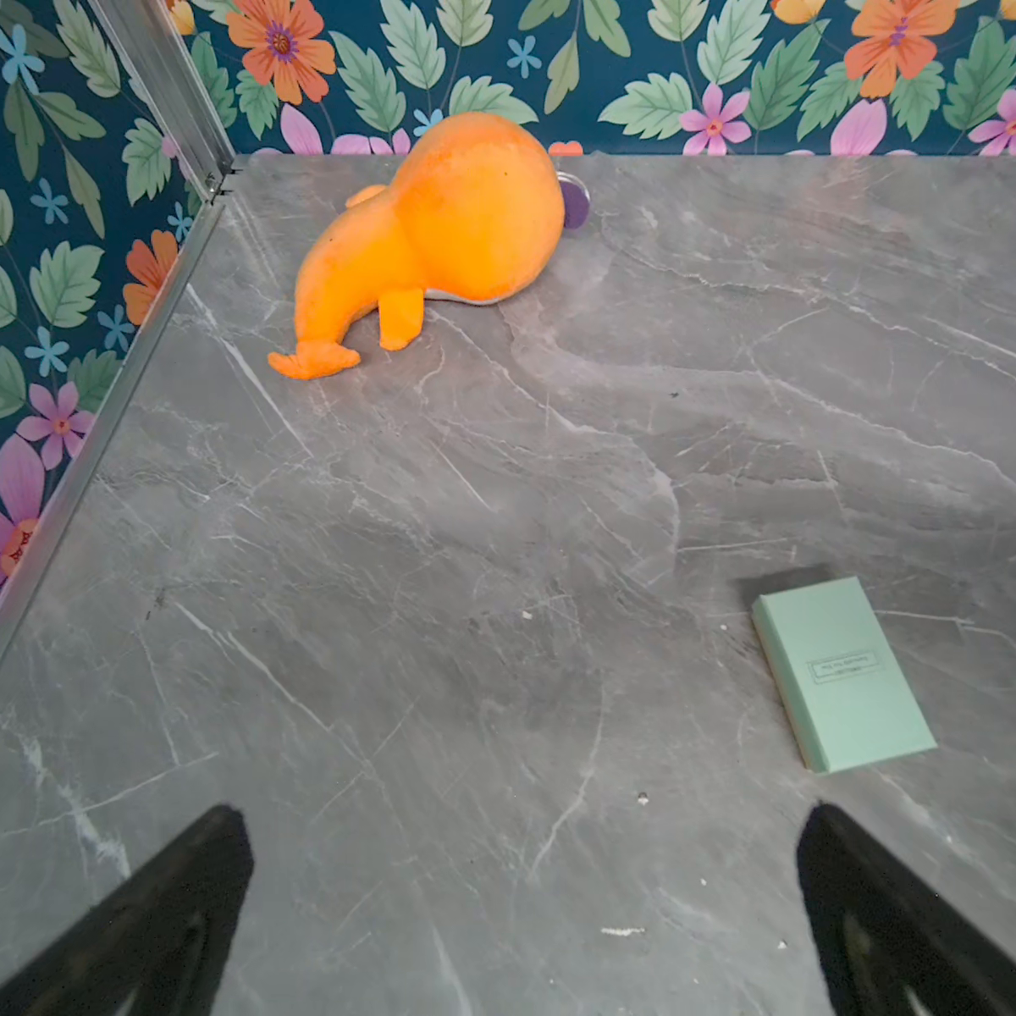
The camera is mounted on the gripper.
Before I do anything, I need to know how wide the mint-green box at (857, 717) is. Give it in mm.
55 millimeters
